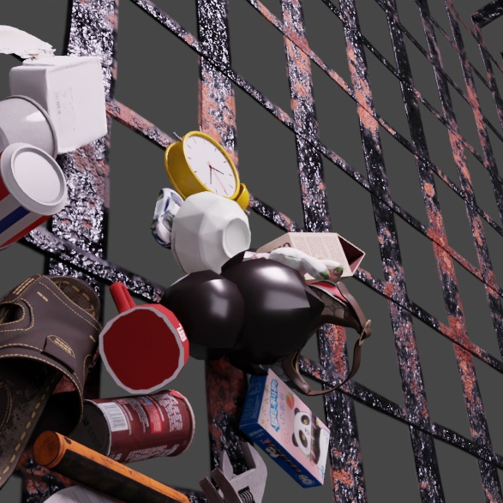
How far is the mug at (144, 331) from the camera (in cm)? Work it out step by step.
Endpoints: (123, 283), (123, 389)
True size ≈ 11.1 cm
Size in pixels = 389 − 283 = 106 px
Focal length ≈ 790 px
Depth = focal length × true size ÷ size in pixels = 790 × 11.1 ÷ 106 = 82.7 cm
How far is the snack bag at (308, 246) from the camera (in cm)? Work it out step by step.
Endpoints: (270, 241), (358, 267)
True size ≈ 13.7 cm
Size in pixels = √((358 − 270)² + (267 − 241)²) = 92 px
Depth = focal length × true size ÷ size in pixels = 790 × 13.7 ÷ 92 = 117.6 cm
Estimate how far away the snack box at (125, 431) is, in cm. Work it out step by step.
Endpoints: (69, 437), (195, 421)
True size ≈ 12.7 cm
Size in pixels = √((195 − 69)² + (437 − 421)²) = 127 px
Depth = focal length × true size ÷ size in pixels = 790 × 12.7 ÷ 127 = 79.0 cm
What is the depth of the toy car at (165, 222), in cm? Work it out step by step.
Endpoints: (173, 189), (158, 243)
True size ≈ 7.3 cm
Size in pixels = √((173 − 158)² + (243 − 189)²) = 56 px
Depth = focal length × true size ÷ size in pixels = 790 × 7.3 ÷ 56 = 103.0 cm
